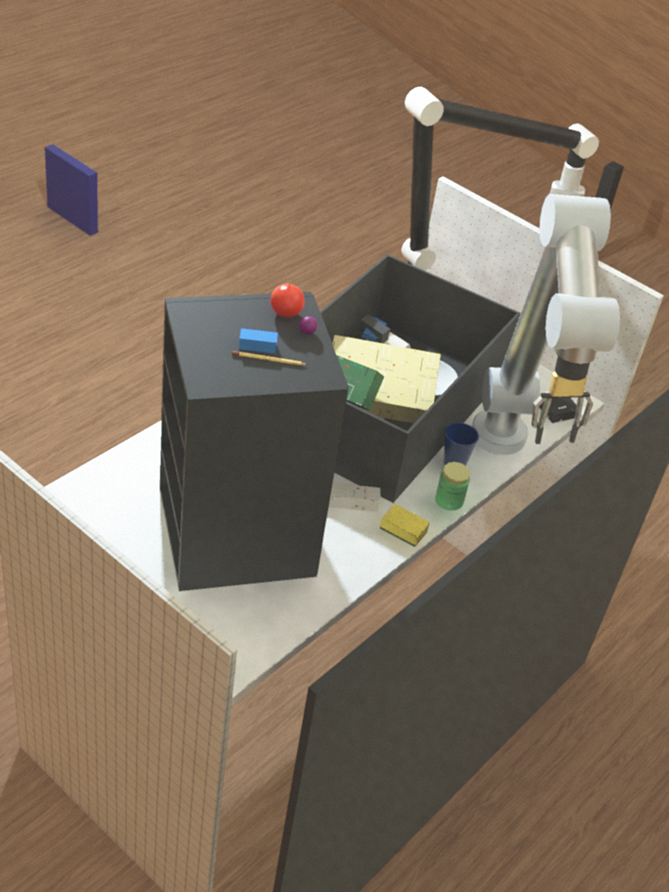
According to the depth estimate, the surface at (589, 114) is 5.8 m from the camera.
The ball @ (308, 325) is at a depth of 2.4 m.
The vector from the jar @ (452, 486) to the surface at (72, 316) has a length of 2.4 m.
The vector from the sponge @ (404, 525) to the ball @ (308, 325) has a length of 0.6 m.
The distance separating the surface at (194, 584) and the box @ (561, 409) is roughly 1.1 m.
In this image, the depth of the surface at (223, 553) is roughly 2.5 m.
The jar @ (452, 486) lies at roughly 2.8 m from the camera.
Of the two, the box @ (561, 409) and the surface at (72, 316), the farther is the surface at (72, 316).
